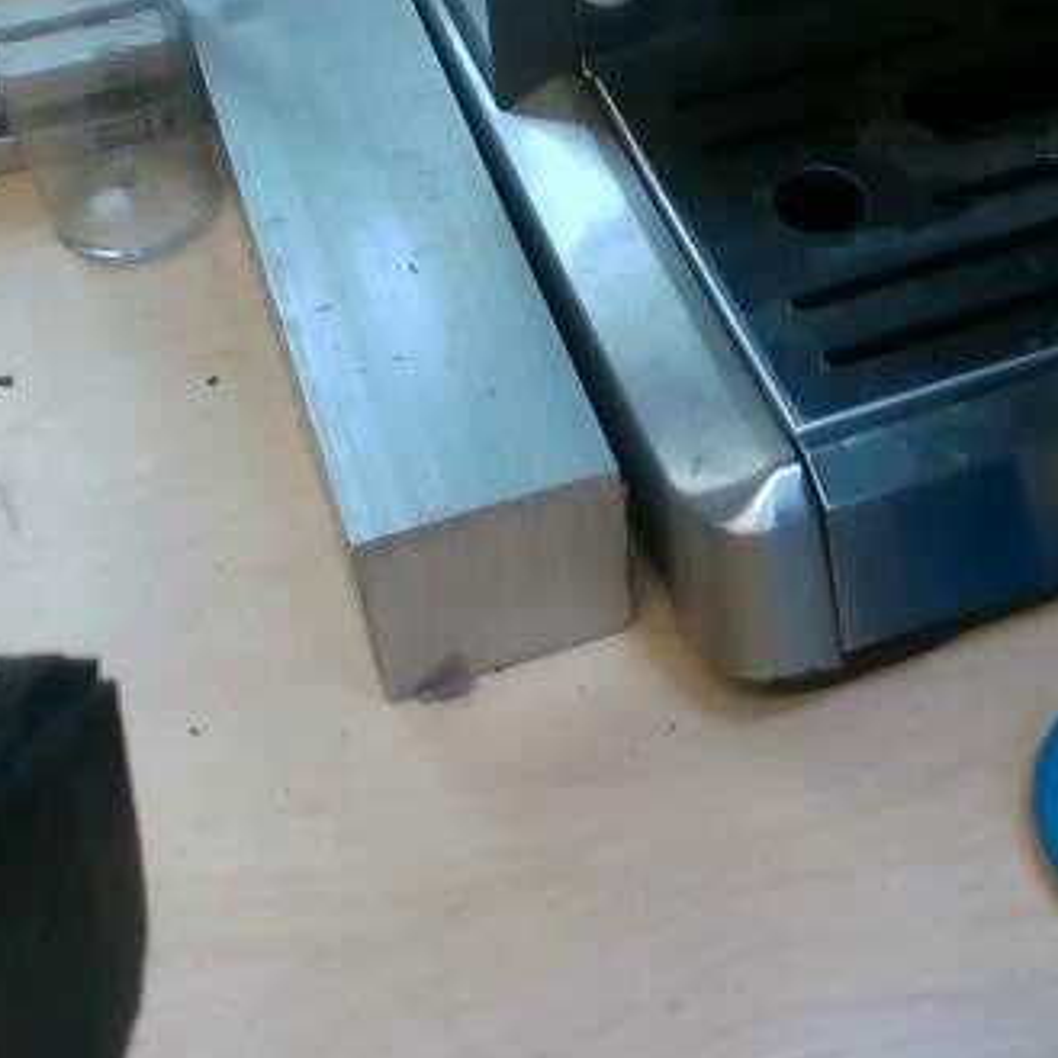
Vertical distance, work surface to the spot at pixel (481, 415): 5.1 cm
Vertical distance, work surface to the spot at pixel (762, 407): 5.6 cm
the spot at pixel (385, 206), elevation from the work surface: 5.1 cm
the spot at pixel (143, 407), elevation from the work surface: 0.0 cm
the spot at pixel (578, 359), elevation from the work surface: 4.3 cm
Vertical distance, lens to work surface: 32.8 cm
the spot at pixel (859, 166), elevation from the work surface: 5.7 cm
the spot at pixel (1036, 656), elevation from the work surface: 0.0 cm
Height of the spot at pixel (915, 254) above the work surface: 5.7 cm
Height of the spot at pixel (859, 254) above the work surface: 5.7 cm
